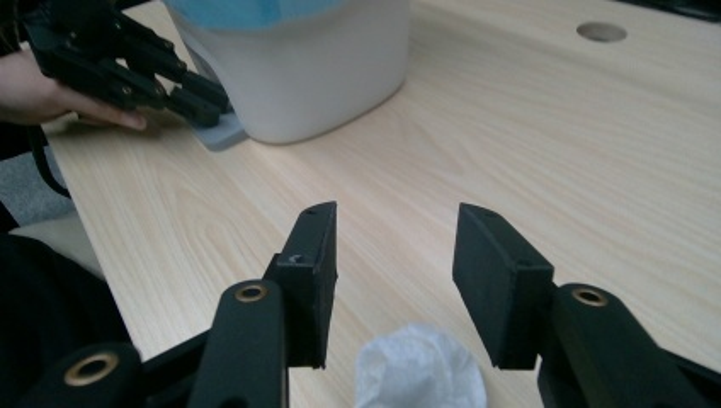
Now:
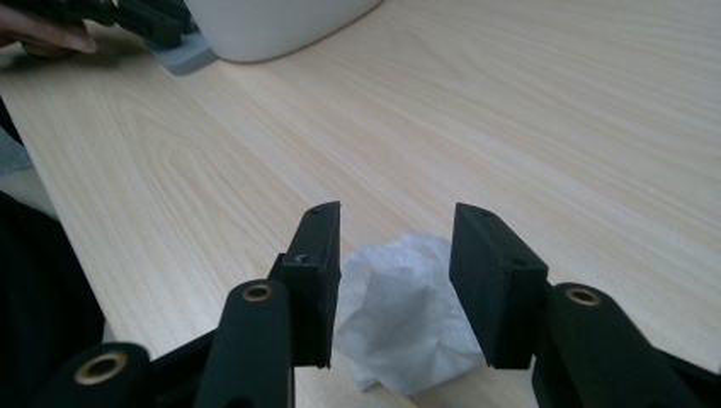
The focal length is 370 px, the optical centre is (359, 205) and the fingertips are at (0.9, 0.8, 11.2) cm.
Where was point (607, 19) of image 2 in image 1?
[586, 126]
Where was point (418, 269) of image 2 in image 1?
[422, 361]
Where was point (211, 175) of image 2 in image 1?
[242, 250]
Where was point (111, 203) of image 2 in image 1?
[153, 270]
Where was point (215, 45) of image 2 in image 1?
[247, 125]
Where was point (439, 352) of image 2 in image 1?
out of view
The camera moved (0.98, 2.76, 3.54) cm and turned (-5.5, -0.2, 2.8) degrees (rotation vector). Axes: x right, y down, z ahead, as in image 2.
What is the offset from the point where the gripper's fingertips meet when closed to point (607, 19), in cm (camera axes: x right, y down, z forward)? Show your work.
Match in image 1: (586, 126)
Lens distortion: small
Corrected for the turn = (586, 126) rotated by (5.5, 0.2, -2.8) degrees = (589, 76)
Shift in y = 76 - 19 = 57 px
Pixels from centre = 76 - 205 = -129 px
Depth = (focal length * move down - pixels from centre * move ahead) / shift = (370 * 2.76 - (-129) * 3.54) / 57 = (1021.2 - (-456.66)) / 57 = 1477.86 / 57 = 25.9 cm
Right of the camera ~ 17.6 cm
Down from the camera ~ -13.1 cm
From the fingertips = (right, down, depth) - fingertips = (17.6, -13.1, 25.9) - (0.9, 0.8, 11.2) = (16.7, -13.9, 14.7) cm
Would closing now pinch that exact spot? no
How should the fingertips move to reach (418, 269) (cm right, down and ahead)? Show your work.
Match in image 1: (422, 361)
Lens distortion: small
Corrected for the turn = (422, 361) rotated by (5.5, 0.2, -2.8) degrees = (428, 318)
Shift in y = 318 - 269 = 49 px
Pixels from centre = 318 - 205 = 113 px
Depth = (focal length * move down - pixels from centre * move ahead) / shift = (370 * 2.76 - 113 * 3.54) / 49 = (1021.2 - 400.02) / 49 = 621.18 / 49 = 12.7 cm
Right of the camera = (x - centre x) * depth / focal length = (418 - 359) * 12.7 / 370 = 2.0 cm
Down from the camera = (y - centre y) * depth / focal length = (269 - 205) * 12.7 / 370 = 2.2 cm
From the fingertips = (right, down, depth) - fingertips = (2.0, 2.2, 12.7) - (0.9, 0.8, 11.2) = (1.1, 1.4, 1.5) cm
Would closing now pinch that exact spot? maybe
